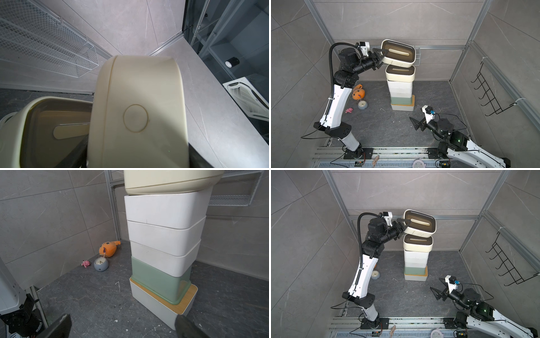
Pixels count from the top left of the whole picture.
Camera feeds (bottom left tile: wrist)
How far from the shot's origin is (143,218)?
275 millimetres

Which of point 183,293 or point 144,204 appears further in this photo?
point 183,293

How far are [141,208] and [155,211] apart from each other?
3.9 cm

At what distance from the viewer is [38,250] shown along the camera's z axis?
57.7 cm

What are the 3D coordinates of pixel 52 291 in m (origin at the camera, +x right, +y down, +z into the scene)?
(-0.443, 0.190, 0.536)

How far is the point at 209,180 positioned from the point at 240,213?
425 mm

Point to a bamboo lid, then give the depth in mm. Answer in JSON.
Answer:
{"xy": [186, 301], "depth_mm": 341}

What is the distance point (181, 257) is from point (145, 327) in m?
0.266

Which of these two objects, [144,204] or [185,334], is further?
[144,204]

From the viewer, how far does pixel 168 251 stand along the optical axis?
0.265 meters

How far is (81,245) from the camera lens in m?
0.780

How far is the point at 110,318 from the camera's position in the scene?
403mm

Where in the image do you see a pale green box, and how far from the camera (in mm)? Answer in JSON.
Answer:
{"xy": [158, 284], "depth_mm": 345}

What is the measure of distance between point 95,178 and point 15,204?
0.486 metres

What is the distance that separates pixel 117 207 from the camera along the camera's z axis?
0.915 metres

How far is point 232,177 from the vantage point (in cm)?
45.3

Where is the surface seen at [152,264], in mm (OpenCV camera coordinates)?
(51, 29, 322)

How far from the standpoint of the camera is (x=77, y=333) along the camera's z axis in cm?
36.5

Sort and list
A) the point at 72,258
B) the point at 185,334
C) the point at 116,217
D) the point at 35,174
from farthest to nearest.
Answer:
the point at 116,217 > the point at 72,258 > the point at 35,174 > the point at 185,334
